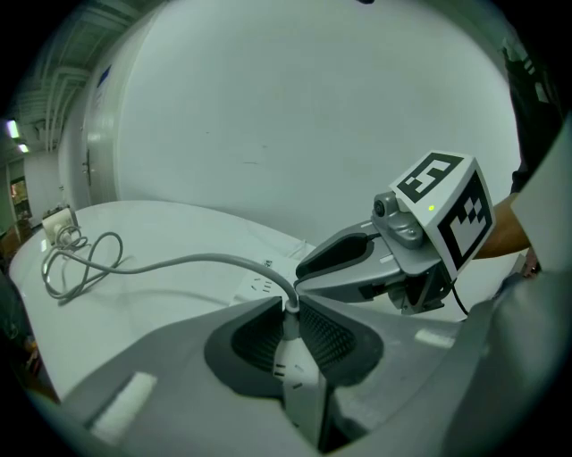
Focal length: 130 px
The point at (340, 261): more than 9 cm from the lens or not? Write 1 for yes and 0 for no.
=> 1
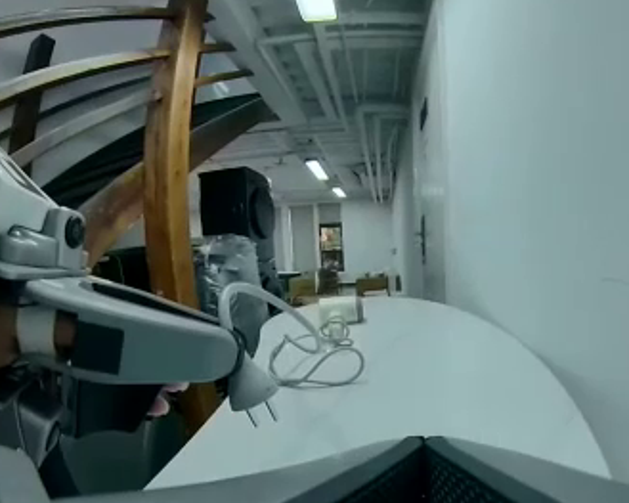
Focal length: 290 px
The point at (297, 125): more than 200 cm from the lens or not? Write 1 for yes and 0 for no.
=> 1
